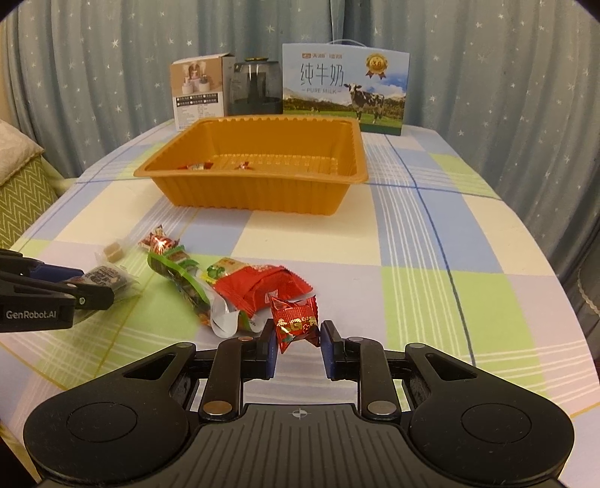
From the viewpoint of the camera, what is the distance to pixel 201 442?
0.044 m

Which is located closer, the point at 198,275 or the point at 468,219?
the point at 198,275

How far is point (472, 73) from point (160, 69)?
97.6cm

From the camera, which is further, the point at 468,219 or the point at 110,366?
the point at 468,219

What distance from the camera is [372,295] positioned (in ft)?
0.773

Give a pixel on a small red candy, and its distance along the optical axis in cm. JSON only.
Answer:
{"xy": [296, 319], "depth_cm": 13.9}

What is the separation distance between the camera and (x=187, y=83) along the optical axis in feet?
1.731

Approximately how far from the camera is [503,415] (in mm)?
44

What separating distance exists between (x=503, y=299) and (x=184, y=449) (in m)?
0.289

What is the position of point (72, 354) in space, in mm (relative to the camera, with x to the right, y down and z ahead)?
(-198, 83, 174)

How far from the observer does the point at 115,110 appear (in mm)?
763

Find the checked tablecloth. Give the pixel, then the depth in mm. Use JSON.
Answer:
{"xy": [431, 240], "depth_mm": 291}

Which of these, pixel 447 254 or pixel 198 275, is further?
pixel 447 254

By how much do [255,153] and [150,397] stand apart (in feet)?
1.459

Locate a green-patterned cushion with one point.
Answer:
(19, 188)

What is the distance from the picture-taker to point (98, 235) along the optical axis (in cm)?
29.8

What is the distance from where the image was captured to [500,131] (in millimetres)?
683

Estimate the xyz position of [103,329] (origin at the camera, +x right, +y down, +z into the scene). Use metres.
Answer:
(-0.174, 0.062, 0.198)

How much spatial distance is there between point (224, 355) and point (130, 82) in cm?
106.6

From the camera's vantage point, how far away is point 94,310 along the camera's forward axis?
150 mm
